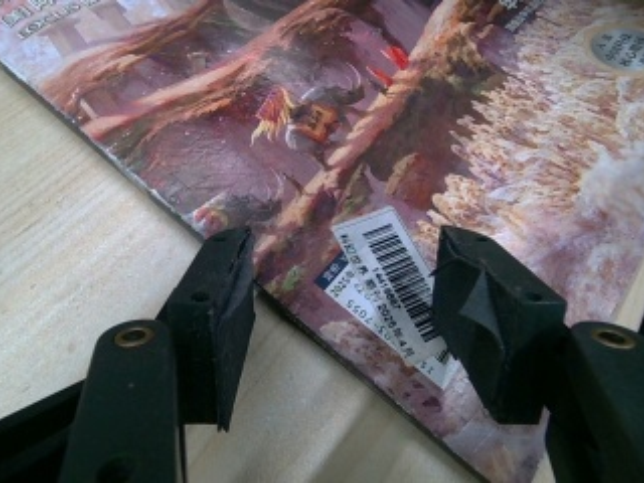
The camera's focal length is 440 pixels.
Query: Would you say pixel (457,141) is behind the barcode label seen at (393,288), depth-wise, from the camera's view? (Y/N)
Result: Y.
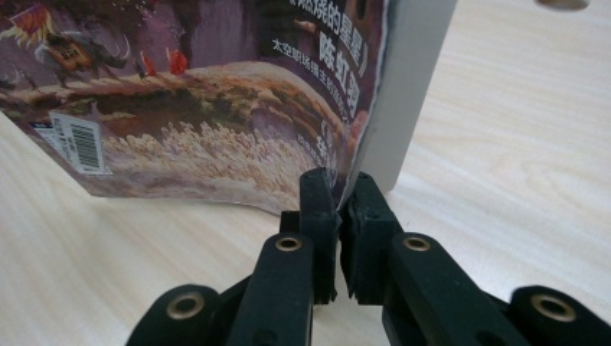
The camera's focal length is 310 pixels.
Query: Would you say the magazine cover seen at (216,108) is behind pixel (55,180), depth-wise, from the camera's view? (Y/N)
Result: N.
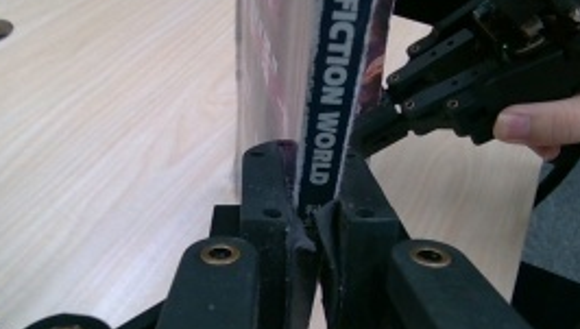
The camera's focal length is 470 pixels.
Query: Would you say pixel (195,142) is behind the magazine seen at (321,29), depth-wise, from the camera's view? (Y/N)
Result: Y.
